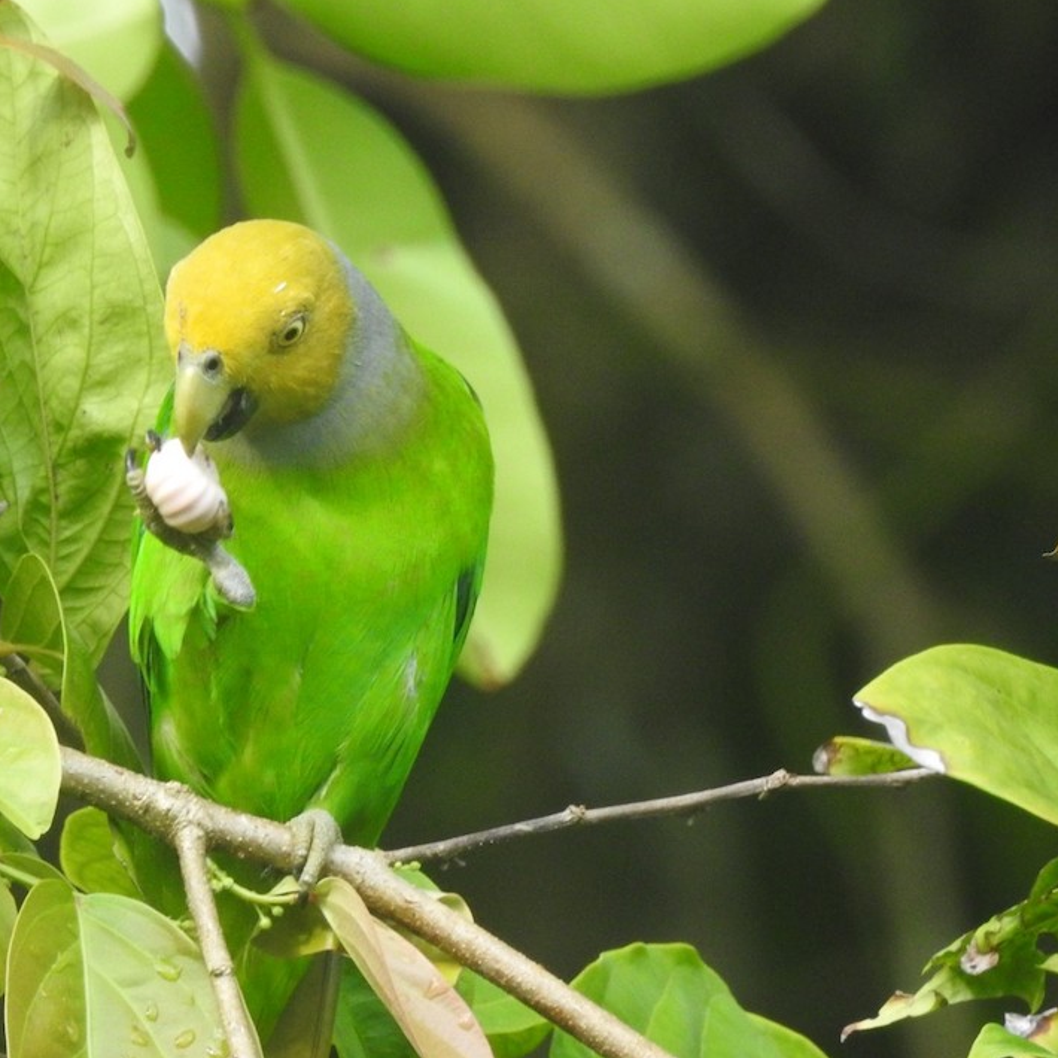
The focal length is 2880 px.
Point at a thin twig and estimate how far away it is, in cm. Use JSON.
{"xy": [650, 812], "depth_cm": 59.1}
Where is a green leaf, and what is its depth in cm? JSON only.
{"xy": [57, 324], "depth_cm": 61.7}
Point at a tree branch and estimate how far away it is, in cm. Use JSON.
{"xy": [160, 812], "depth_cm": 57.9}
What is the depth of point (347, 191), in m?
0.762
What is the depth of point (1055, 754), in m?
0.530
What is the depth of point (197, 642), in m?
0.739
